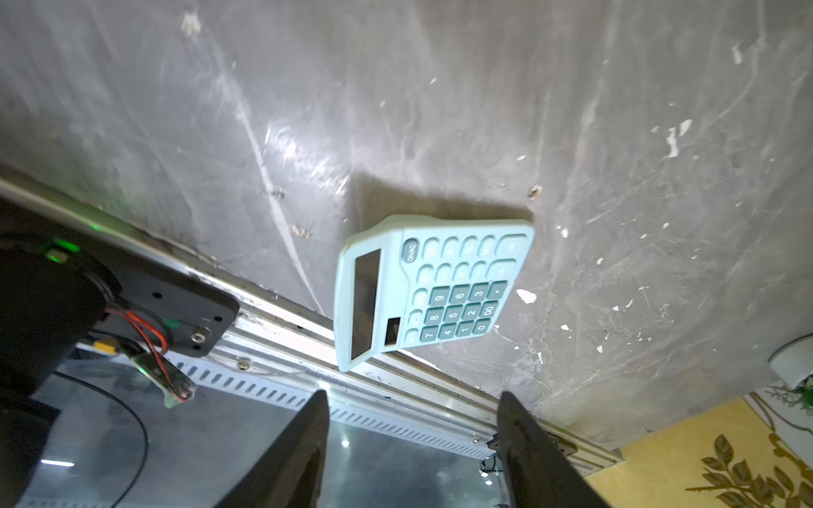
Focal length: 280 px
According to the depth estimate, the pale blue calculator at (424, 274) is 7.9 inches from the camera.
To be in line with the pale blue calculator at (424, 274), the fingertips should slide 0.5 inches to the right.
